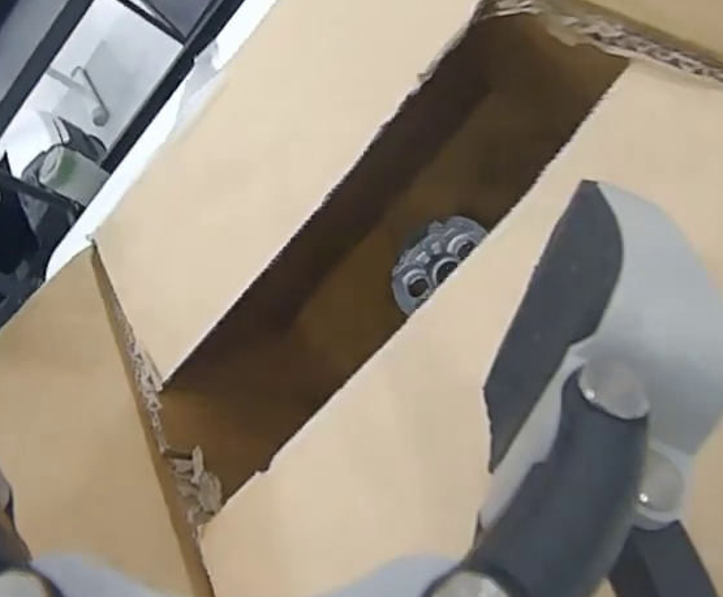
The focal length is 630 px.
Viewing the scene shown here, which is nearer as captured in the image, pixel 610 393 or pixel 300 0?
pixel 610 393

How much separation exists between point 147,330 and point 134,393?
0.029 metres

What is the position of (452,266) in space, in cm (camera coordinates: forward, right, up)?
(32.5, 4.2, 1.2)

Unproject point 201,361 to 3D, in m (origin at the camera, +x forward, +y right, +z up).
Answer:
(0.339, -0.086, -0.037)

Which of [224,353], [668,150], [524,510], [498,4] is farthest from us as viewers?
[224,353]

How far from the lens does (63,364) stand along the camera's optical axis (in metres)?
0.314

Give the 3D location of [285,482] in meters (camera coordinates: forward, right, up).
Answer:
(0.233, -0.028, -0.064)

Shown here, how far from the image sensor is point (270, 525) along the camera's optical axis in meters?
0.232

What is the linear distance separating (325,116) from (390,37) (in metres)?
0.043

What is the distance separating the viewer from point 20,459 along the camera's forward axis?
0.303 m

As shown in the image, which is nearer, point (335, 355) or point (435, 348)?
point (435, 348)

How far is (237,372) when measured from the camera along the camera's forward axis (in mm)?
357

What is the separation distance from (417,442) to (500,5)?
0.516 ft

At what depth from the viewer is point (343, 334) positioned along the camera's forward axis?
414mm

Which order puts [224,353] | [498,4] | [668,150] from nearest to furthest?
1. [668,150]
2. [498,4]
3. [224,353]

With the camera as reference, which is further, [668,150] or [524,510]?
[668,150]

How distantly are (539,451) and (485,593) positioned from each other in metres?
0.020

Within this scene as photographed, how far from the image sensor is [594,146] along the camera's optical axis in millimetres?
185

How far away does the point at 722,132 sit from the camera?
0.543 feet

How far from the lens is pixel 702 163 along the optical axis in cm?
16.6

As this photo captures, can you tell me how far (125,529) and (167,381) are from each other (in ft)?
0.200

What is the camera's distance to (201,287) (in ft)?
0.916

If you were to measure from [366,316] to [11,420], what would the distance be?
0.206 meters
